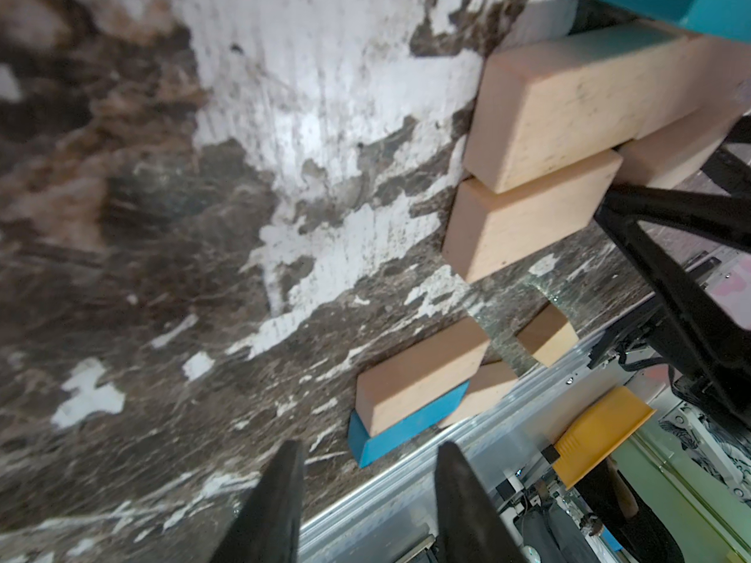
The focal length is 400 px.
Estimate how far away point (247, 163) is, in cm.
7.7
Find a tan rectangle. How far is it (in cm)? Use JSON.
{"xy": [502, 227], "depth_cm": 11.3}
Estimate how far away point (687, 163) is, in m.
0.145
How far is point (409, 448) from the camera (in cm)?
26.6
